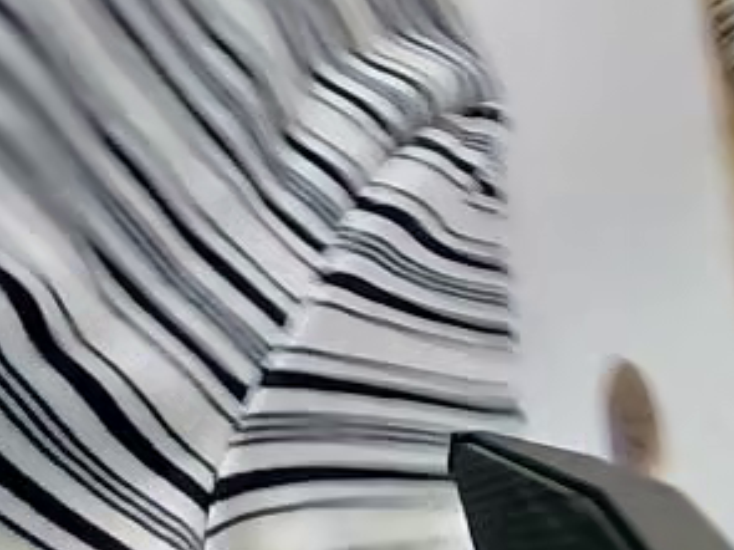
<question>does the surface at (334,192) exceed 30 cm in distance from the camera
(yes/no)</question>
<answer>no</answer>
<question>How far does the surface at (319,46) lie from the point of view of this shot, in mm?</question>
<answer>roughly 166 mm</answer>
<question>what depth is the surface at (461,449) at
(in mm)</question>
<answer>roughly 97 mm</answer>
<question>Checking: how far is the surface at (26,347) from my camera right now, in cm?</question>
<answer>roughly 9.6 cm</answer>
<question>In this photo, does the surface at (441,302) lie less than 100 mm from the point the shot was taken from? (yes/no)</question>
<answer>no</answer>
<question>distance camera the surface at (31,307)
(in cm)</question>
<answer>roughly 9.8 cm</answer>
